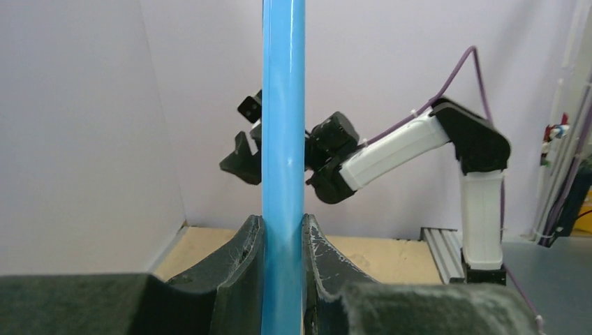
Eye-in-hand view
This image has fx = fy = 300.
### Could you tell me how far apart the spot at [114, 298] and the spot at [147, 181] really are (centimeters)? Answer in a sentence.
The distance separating the spot at [114, 298] and the spot at [147, 181] is roughly 83.6 centimetres.

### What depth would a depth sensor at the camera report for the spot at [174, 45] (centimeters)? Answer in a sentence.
The spot at [174, 45] appears at a camera distance of 75.5 centimetres.

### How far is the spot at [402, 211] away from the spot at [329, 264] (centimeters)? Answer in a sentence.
Between the spot at [402, 211] and the spot at [329, 264], the distance is 84.1 centimetres.

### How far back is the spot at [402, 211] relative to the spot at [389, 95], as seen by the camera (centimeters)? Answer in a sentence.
With the spot at [389, 95] set to zero depth, the spot at [402, 211] sits at 13.2 centimetres.

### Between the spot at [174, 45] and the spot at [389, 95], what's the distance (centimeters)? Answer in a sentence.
A straight line from the spot at [174, 45] to the spot at [389, 95] would be 55.6 centimetres long.

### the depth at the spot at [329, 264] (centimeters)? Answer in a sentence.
The spot at [329, 264] sits 8.3 centimetres from the camera.

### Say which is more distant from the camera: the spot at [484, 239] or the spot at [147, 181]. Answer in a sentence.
Between the spot at [484, 239] and the spot at [147, 181], the object deeper in the scene is the spot at [147, 181].

